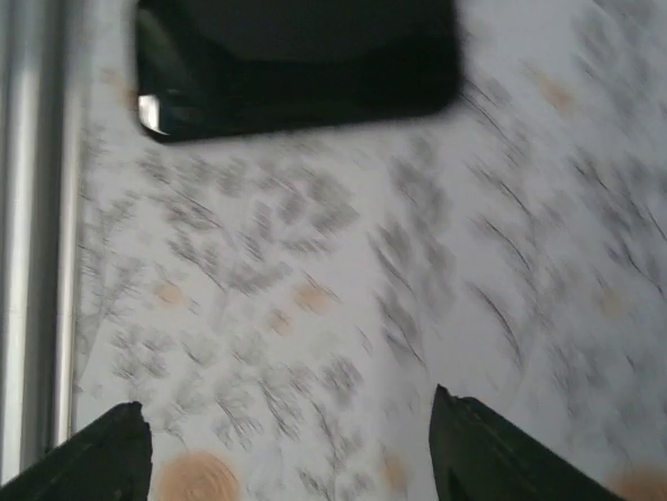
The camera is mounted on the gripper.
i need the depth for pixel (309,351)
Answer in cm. 22.5 cm.
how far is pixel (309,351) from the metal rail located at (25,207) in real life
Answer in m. 0.154 m
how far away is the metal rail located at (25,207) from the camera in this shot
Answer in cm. Depth: 22.1 cm.
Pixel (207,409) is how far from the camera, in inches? Roughly 8.7 in.
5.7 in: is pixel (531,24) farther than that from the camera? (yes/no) yes
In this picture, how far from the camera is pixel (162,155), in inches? Depth: 9.0 in.
